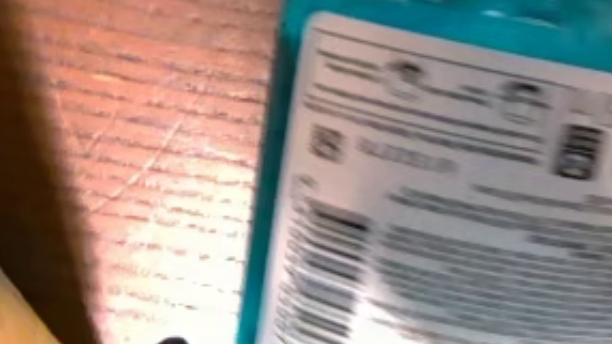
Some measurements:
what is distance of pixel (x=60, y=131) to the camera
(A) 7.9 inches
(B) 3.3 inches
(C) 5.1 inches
(C)
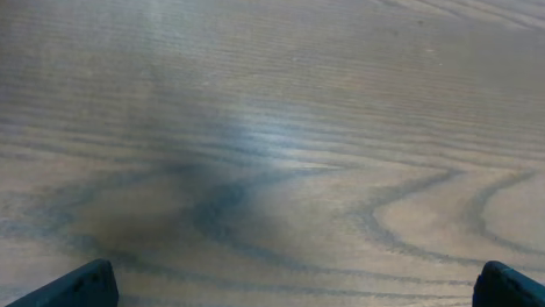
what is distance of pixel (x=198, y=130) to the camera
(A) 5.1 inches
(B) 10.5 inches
(B)
